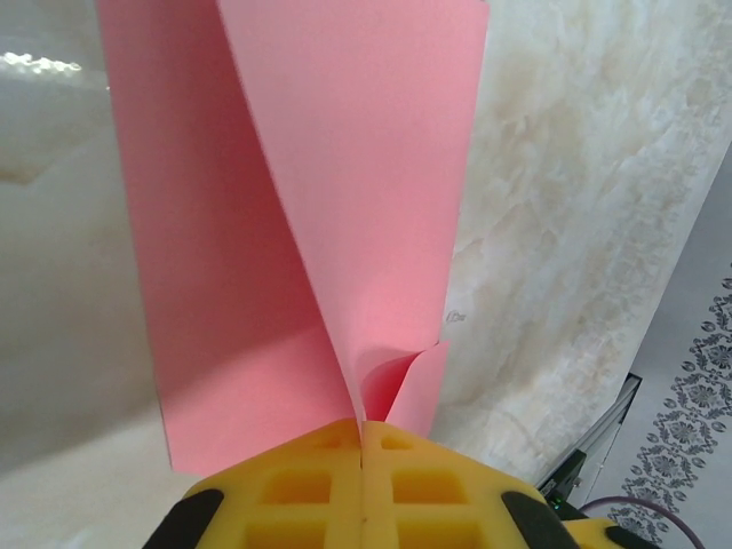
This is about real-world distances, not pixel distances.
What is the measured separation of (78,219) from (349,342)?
0.075 metres

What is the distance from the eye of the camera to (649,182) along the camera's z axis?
0.284 m

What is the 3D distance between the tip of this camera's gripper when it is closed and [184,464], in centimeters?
4.2

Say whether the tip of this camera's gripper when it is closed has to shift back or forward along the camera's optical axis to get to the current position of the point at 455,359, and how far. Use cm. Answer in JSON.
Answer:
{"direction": "forward", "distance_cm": 9.0}

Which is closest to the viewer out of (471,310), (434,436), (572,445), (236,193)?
(236,193)

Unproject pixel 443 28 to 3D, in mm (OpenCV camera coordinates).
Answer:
(20, -59, 106)

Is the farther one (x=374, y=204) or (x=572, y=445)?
(x=572, y=445)

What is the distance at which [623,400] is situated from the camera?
59.4 cm

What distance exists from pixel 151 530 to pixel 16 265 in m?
0.071

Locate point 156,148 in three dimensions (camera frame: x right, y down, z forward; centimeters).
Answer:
(-3.2, -2.1, 7.2)

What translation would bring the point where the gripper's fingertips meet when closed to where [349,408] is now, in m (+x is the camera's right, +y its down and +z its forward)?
(-0.004, 0.005, 0.041)

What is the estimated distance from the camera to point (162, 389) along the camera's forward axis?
0.296 feet

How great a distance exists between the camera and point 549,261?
215mm

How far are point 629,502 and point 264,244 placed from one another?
2.538ft

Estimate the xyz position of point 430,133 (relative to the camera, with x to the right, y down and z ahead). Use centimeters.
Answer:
(1.9, -3.8, 11.7)

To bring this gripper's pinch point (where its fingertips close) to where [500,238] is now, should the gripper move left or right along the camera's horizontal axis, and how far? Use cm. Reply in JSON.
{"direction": "right", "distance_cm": 5.3}

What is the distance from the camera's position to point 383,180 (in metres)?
0.111

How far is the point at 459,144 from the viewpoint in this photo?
12.7 centimetres

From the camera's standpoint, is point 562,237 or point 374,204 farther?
point 562,237

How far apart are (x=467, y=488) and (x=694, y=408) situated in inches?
26.96

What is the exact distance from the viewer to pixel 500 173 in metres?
0.152

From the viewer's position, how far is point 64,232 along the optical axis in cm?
6.8

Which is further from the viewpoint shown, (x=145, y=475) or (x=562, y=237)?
(x=562, y=237)

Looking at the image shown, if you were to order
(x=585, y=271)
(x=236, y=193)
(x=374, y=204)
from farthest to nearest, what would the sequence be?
(x=585, y=271) > (x=374, y=204) > (x=236, y=193)

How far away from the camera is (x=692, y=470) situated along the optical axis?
596 mm

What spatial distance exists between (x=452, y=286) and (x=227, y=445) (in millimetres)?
91
